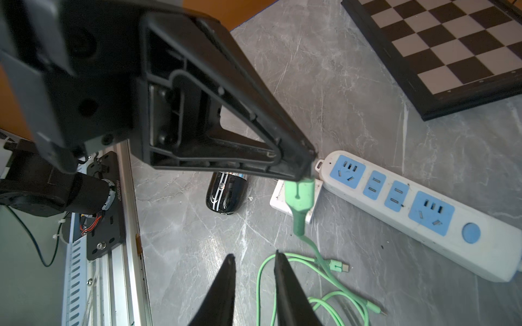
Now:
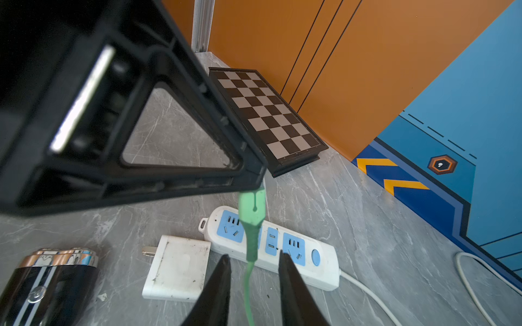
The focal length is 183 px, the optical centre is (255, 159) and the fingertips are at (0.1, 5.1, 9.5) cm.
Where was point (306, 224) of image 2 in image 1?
[472, 189]
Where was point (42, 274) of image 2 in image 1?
[222, 177]
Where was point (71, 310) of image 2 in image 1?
[235, 199]
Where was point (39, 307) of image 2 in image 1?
[223, 193]
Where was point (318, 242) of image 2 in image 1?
[485, 216]
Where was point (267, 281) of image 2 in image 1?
[384, 234]
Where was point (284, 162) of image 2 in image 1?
[447, 98]
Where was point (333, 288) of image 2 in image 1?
[497, 280]
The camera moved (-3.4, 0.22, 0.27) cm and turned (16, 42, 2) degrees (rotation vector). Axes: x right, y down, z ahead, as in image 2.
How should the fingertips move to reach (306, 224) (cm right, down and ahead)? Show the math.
In image 1: (472, 189)
Lens distortion: small
Without the rotation = (472, 189) rotated by (-16, -42, -2) degrees = (286, 222)
Parallax in x = 286 - 306 = -20 px
Pixels from centre = 286 - 255 = 31 px
Depth = (focal length * move right - pixels from centre * move ahead) / parallax = (183 * (-3.4) - 31 * 0.27) / (-20) = (-622.2 - 8.37) / (-20) = -630.57 / (-20) = 31.5 cm
Right of the camera: about 8.8 cm
Down from the camera: about 10.5 cm
Offset = (right, down, depth) - fingertips = (8.8, 10.5, 31.5) - (0.1, 5.1, 9.5) = (8.7, 5.4, 22.0) cm
If I closed now, would that point be between the fingertips? no
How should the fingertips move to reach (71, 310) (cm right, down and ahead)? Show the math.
In image 1: (235, 199)
Lens distortion: small
Without the rotation = (235, 199) rotated by (-16, -42, -2) degrees = (33, 306)
Parallax in x = 33 - 71 = -38 px
Pixels from centre = 33 - 255 = -222 px
Depth = (focal length * move right - pixels from centre * move ahead) / parallax = (183 * (-3.4) - (-222) * 0.27) / (-38) = (-622.2 - (-59.94)) / (-38) = -562.26 / (-38) = 14.8 cm
Right of the camera: about -14.9 cm
Down from the camera: about 11.4 cm
Offset = (right, down, depth) - fingertips = (-14.9, 11.4, 14.8) - (0.1, 5.1, 9.5) = (-15.0, 6.3, 5.3) cm
If I closed now, would that point be between the fingertips? no
